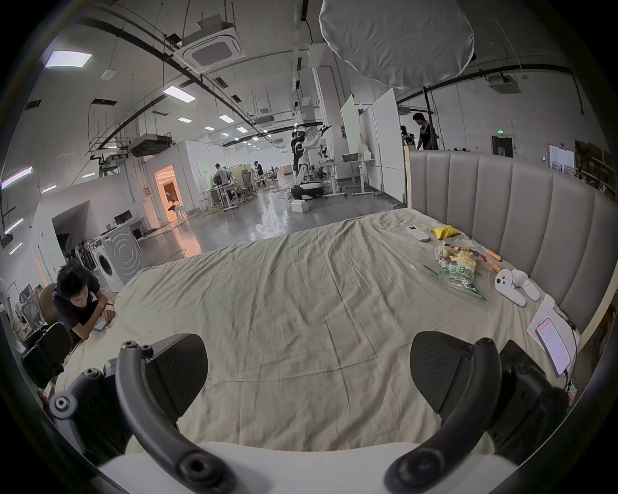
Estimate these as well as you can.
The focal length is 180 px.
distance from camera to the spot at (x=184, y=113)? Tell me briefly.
It's roughly 4.60 m from the lens.
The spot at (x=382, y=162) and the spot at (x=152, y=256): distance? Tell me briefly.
I get 5.05 m.
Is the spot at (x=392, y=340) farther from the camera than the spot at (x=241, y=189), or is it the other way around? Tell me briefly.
The spot at (x=241, y=189) is farther.
